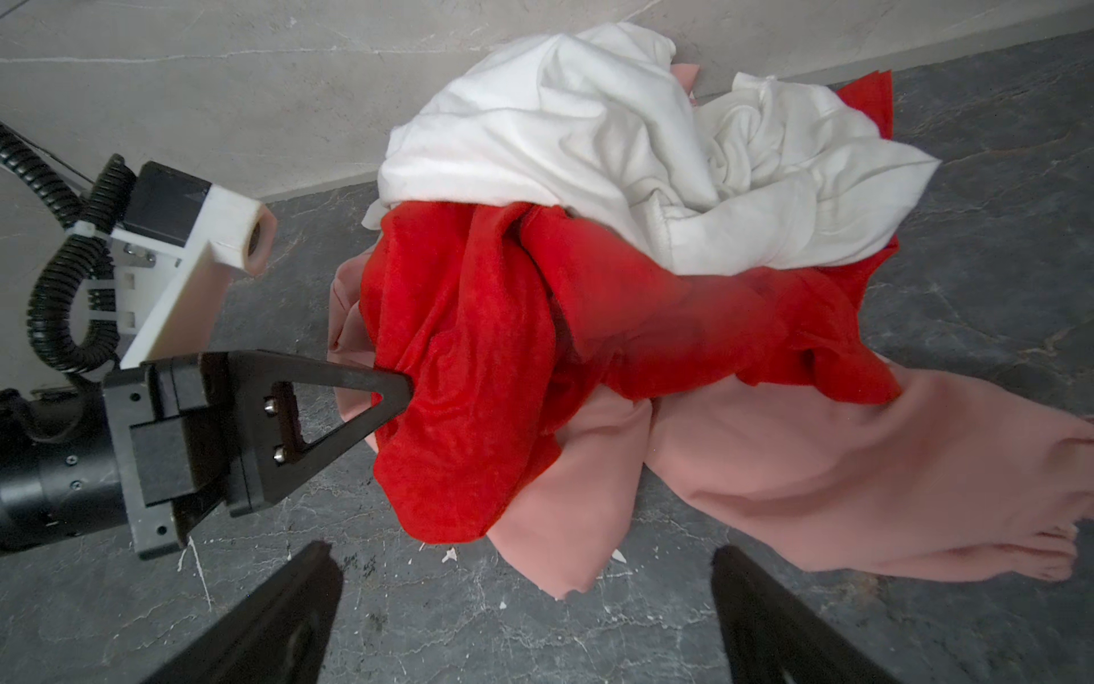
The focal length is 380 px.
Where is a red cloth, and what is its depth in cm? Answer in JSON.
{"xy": [473, 354], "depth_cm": 17.5}
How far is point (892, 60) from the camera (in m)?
0.312
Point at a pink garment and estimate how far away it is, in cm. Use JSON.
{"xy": [828, 461], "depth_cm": 19.4}
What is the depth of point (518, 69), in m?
0.191
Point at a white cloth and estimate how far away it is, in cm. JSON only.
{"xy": [591, 137], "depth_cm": 17.2}
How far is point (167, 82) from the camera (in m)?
0.417
